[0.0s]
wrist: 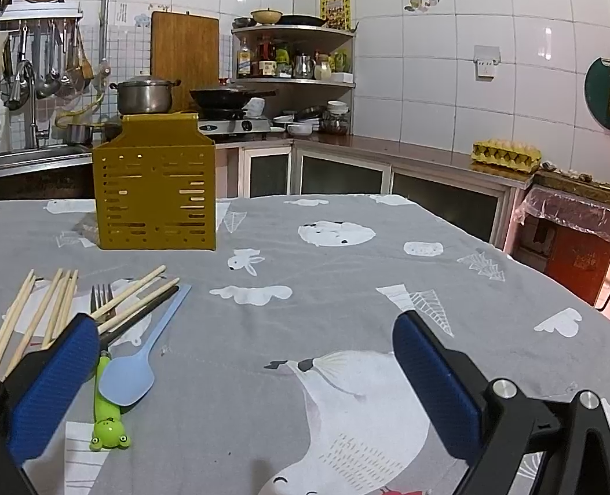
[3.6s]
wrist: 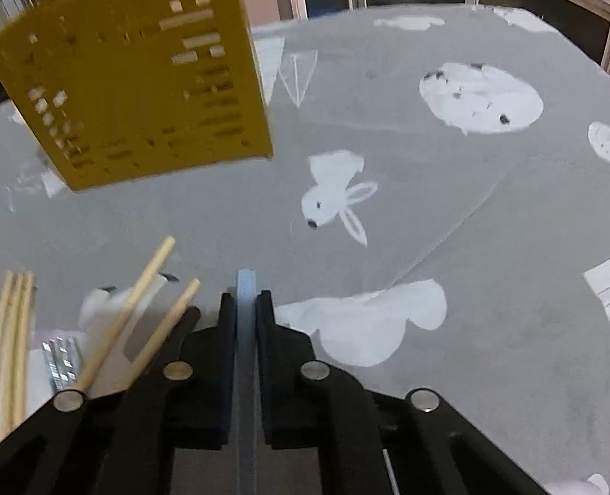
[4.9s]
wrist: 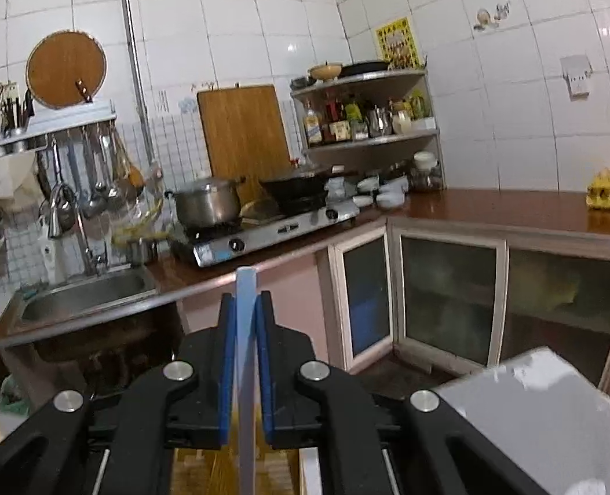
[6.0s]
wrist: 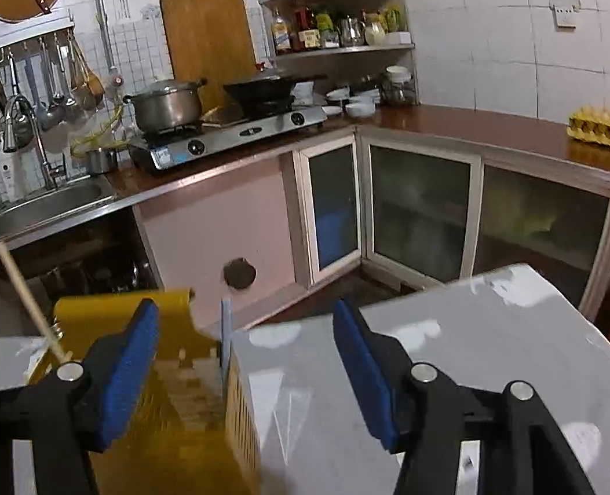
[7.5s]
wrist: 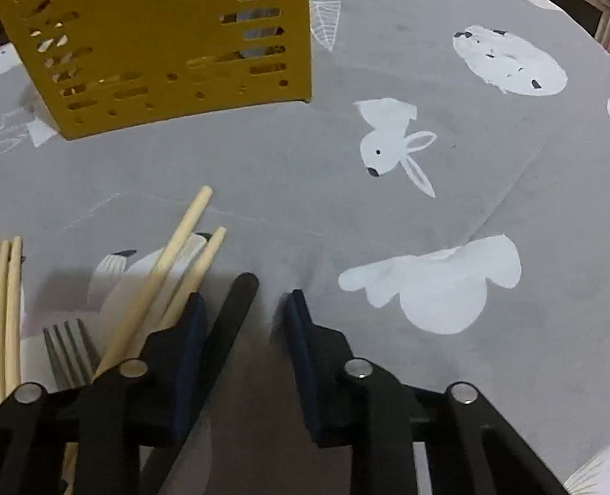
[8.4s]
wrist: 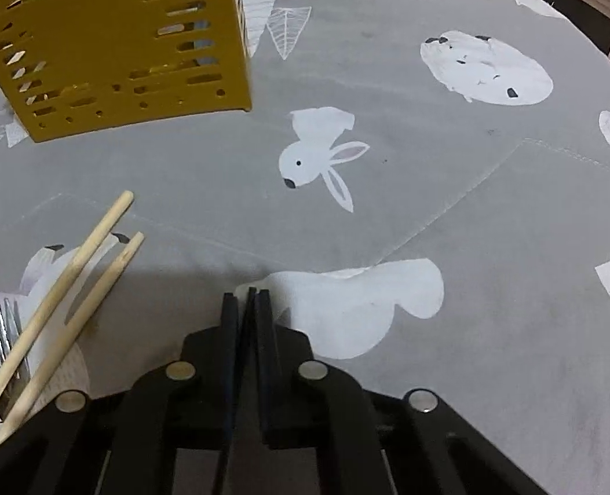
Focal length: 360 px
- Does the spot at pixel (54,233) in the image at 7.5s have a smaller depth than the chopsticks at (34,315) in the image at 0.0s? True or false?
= True.
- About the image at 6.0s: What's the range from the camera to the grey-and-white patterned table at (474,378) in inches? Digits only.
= 12.3
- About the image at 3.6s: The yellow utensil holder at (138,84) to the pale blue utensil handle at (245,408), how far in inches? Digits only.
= 6.6
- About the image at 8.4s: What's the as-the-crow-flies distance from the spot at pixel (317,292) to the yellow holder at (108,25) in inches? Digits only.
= 6.1
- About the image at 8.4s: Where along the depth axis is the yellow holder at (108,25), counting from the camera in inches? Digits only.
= 5.0
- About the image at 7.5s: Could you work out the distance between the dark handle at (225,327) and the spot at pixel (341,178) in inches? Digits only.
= 3.2
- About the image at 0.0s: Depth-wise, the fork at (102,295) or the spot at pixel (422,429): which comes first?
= spot at pixel (422,429)
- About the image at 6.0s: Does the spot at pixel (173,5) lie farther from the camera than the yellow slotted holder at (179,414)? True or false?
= True.
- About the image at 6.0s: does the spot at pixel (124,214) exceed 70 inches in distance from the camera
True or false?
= False.
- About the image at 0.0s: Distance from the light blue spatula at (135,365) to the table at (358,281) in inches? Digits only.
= 9.6
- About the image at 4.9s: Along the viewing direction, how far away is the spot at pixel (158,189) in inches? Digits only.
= 56.1
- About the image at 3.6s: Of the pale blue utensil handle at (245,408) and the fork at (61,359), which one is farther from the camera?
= fork
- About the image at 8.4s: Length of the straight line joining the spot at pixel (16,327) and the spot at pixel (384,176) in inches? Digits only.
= 7.1
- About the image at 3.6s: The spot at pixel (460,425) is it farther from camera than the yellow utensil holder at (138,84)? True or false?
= False.
